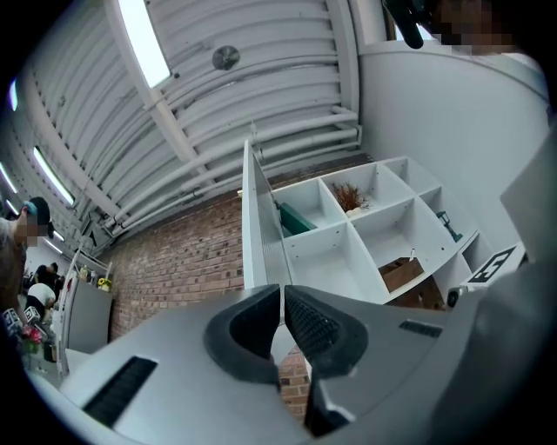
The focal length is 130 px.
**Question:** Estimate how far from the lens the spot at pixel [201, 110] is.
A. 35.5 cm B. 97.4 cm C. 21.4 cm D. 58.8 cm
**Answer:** B. 97.4 cm

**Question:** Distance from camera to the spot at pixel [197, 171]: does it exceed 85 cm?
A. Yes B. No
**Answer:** A. Yes

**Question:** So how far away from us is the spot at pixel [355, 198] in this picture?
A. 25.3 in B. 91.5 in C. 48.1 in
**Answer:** A. 25.3 in

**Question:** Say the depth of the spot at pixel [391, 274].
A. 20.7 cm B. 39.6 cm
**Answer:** B. 39.6 cm

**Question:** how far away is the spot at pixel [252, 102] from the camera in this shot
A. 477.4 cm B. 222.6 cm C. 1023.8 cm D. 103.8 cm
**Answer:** D. 103.8 cm

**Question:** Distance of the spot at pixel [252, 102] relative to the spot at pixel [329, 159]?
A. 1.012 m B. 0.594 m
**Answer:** A. 1.012 m

